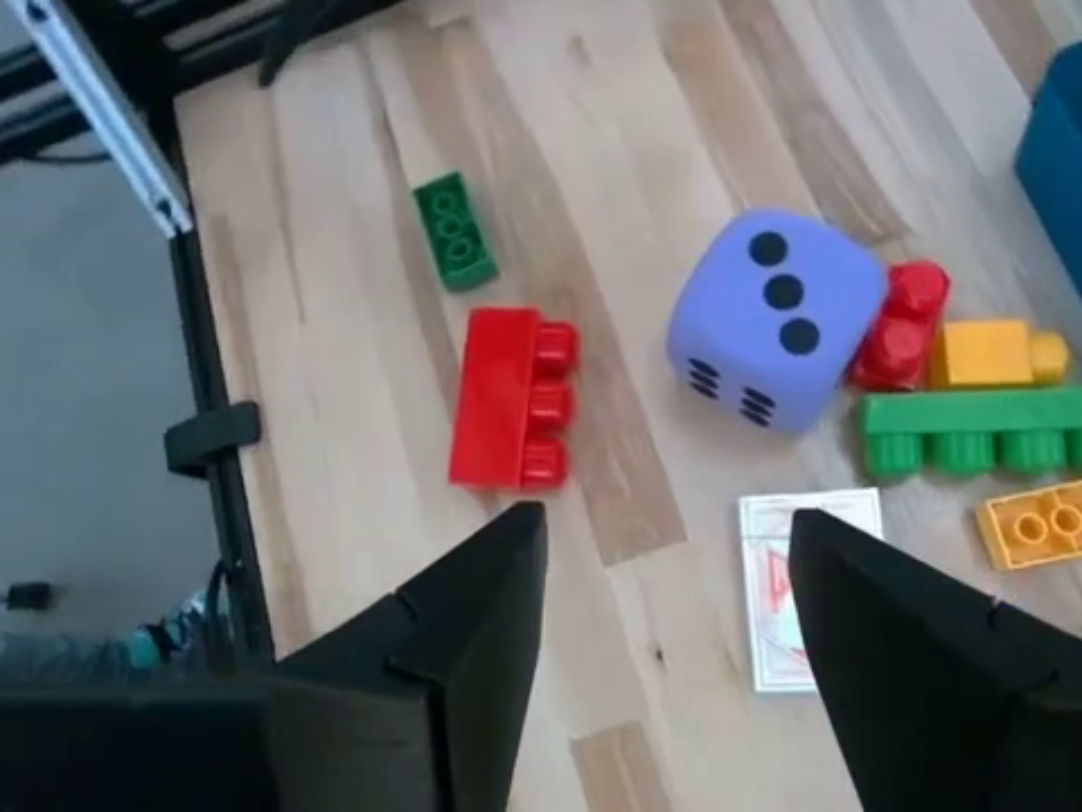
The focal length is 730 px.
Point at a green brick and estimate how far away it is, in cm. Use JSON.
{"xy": [442, 199], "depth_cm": 42.1}
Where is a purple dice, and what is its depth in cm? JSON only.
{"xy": [783, 294], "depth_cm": 31.7}
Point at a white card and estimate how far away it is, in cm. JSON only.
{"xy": [776, 646], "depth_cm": 33.9}
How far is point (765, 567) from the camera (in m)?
0.348
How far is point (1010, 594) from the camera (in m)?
0.344
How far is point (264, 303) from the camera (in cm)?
45.0
